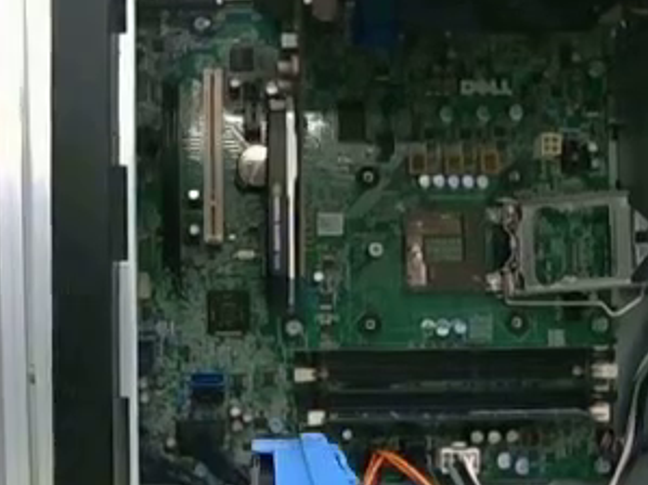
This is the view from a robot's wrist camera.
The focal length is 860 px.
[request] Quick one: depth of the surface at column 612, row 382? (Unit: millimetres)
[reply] Looks like 432 millimeters.
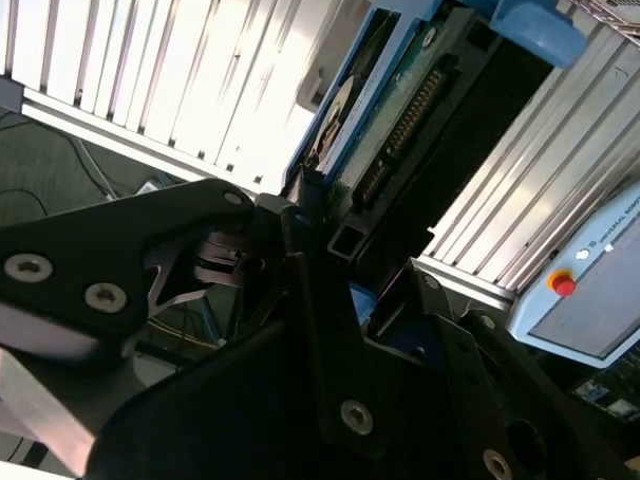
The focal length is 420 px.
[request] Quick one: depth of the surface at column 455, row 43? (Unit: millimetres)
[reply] Looks like 92 millimeters.
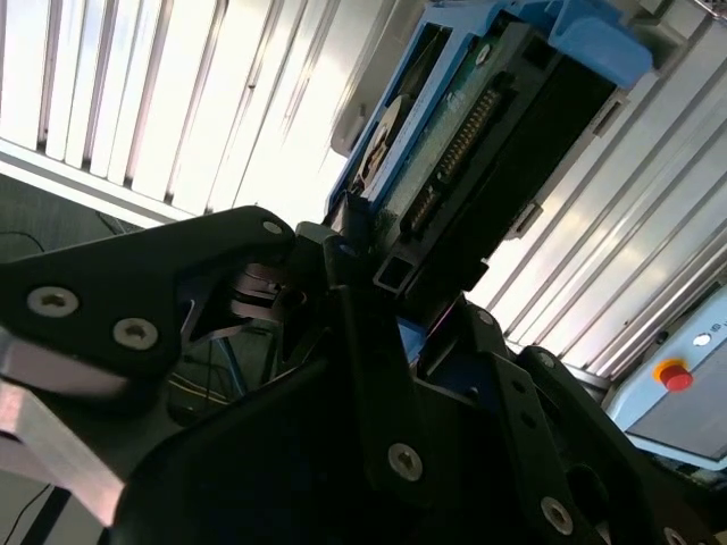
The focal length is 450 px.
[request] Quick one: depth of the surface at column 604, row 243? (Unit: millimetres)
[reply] Looks like 467 millimeters.
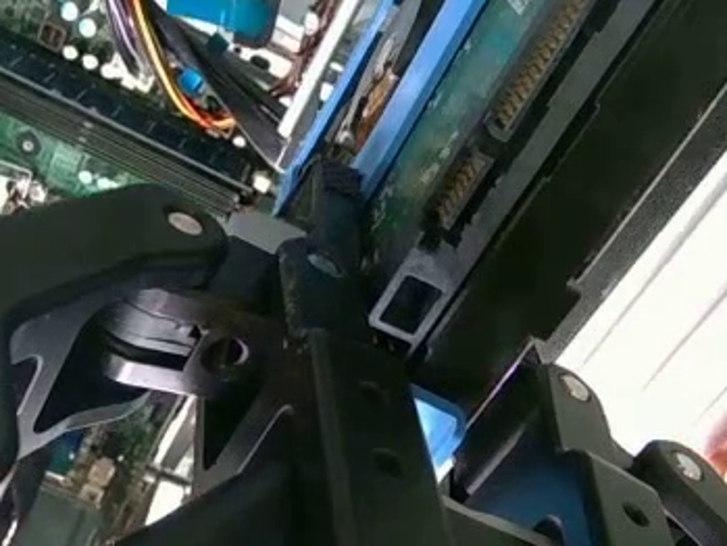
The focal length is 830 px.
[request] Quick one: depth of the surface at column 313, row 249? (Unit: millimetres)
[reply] Looks like 124 millimeters.
